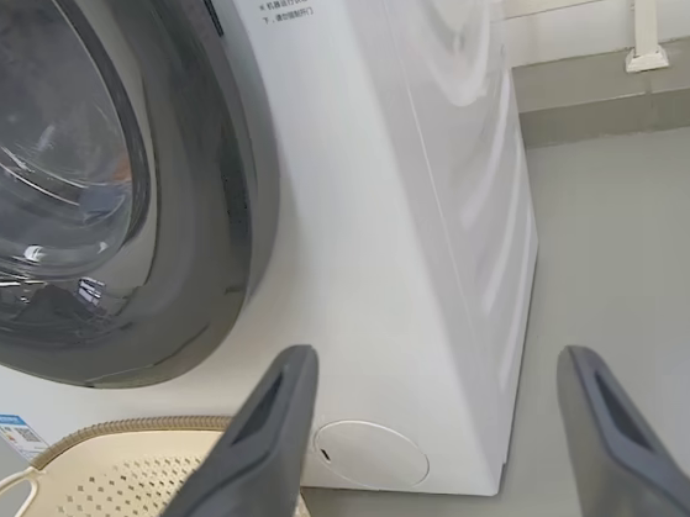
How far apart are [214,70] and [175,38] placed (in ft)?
0.071

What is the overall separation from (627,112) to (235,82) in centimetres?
85.7

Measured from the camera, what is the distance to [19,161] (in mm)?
497

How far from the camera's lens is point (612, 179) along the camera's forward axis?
917 millimetres

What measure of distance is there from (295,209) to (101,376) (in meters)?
0.238

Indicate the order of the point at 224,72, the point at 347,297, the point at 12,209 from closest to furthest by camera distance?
1. the point at 224,72
2. the point at 347,297
3. the point at 12,209

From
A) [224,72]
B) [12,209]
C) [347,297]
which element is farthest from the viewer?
[12,209]

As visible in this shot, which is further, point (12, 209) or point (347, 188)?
point (12, 209)

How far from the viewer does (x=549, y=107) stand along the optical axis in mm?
1032

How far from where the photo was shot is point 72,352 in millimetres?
504

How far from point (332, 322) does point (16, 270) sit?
0.267m

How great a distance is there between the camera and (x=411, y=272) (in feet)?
1.272

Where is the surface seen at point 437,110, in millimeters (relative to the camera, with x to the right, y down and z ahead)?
(64, -102, 413)

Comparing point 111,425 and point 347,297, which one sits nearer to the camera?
point 347,297

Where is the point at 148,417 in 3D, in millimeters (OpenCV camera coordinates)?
(-188, 154, 602)

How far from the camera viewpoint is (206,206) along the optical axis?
1.164 feet

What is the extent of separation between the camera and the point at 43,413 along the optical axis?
0.663 m

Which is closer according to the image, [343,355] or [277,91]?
[277,91]

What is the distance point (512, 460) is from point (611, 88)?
2.399 ft

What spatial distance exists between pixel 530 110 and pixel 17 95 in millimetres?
829

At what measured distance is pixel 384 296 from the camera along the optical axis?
409mm

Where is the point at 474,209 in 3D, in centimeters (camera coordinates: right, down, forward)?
(10.7, -4.1, 49.2)

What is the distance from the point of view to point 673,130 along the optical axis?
96.9 centimetres
